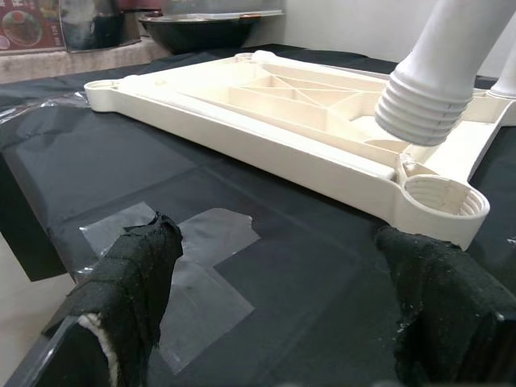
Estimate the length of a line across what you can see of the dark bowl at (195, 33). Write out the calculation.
Actual size ≈ 27.1 cm
Edges: (148, 32), (248, 36)
Size in the image = sqrt((248 - 148)^2 + (36 - 32)^2) = 100 px
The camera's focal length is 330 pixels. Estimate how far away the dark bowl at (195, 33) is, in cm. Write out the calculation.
Distance = focal length * actual size / size in the image = 330 * 27.1 / 100 = 89.4 cm
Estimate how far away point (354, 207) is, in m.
0.269
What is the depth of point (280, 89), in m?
0.459
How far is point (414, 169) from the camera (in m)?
0.251
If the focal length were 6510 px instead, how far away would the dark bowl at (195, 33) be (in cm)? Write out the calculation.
Distance = focal length * actual size / size in the image = 6510 * 27.1 / 100 = 1764.2 cm
